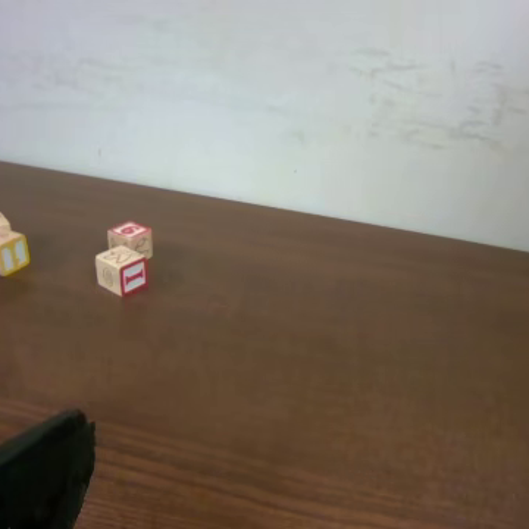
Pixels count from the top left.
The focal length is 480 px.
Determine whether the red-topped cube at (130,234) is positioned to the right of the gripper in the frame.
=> No
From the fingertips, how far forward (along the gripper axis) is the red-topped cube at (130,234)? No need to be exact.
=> Approx. 35 centimeters
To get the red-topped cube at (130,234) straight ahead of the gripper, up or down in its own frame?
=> Down
